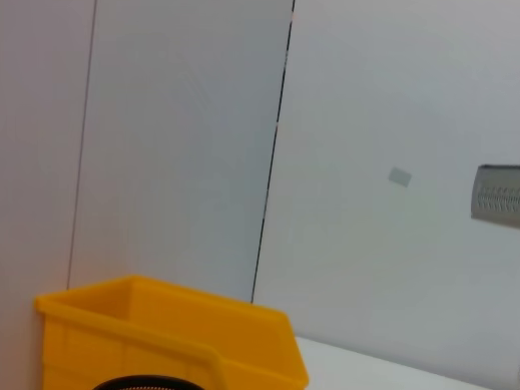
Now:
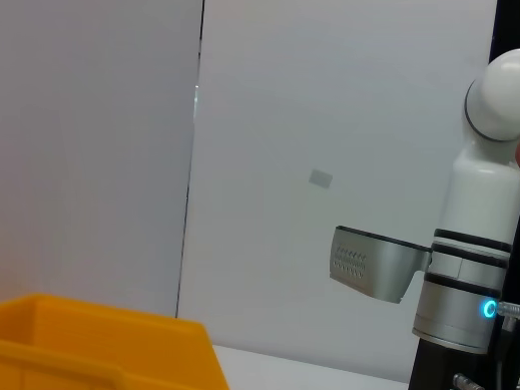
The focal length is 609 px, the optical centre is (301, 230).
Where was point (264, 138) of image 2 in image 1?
[345, 135]
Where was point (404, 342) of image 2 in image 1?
[477, 344]
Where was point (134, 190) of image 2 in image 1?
[221, 182]
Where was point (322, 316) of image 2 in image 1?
[394, 313]
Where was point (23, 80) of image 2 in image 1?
[131, 76]
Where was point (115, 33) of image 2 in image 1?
[213, 31]
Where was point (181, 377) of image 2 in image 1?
[264, 362]
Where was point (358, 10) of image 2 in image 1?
[447, 10]
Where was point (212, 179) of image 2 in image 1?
[293, 174]
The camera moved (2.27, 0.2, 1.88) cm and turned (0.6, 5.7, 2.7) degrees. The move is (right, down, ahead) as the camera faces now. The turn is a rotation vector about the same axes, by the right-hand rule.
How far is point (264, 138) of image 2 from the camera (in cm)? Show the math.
Same point in image 1: (345, 135)
Lens distortion: small
Corrected for the turn = (345, 135) rotated by (-0.6, -5.7, -2.7) degrees = (280, 141)
Disparity in x = 280 - 264 = 16 px
Pixels from centre = 280 - 301 = -21 px
Depth = (focal length × move right - pixels from centre × move ahead) / disparity = (609 × 2.27 - (-21) × 1.88) / 16 = (1382.43 - (-39.48)) / 16 = 1421.91 / 16 = 88.9 cm
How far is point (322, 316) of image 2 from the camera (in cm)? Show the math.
Same point in image 1: (394, 313)
Lens distortion: small
Corrected for the turn = (394, 313) rotated by (-0.6, -5.7, -2.7) degrees = (337, 316)
Disparity in x = 337 - 322 = 15 px
Pixels from centre = 337 - 301 = 36 px
Depth = (focal length × move right - pixels from centre × move ahead) / disparity = (609 × 2.27 - 36 × 1.88) / 15 = (1382.43 - 67.68) / 15 = 1314.75 / 15 = 87.7 cm
